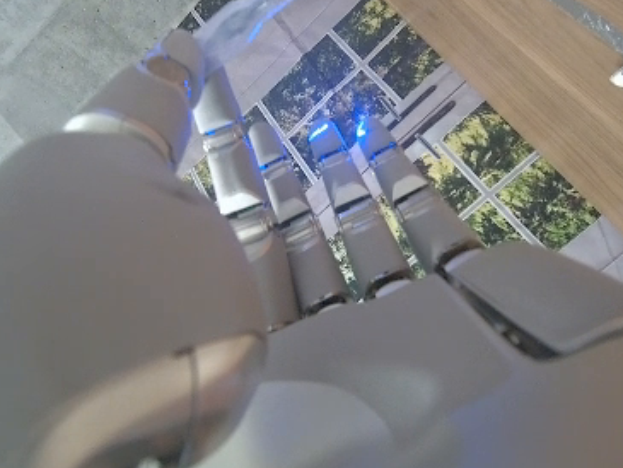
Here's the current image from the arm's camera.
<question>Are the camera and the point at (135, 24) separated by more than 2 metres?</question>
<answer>No.</answer>
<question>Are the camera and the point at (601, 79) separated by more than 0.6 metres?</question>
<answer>No.</answer>
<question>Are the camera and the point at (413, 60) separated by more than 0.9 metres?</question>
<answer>No.</answer>
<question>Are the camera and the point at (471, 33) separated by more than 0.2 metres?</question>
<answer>Yes.</answer>
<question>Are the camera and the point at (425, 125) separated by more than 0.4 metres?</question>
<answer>Yes.</answer>
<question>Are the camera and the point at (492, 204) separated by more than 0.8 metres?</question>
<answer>No.</answer>
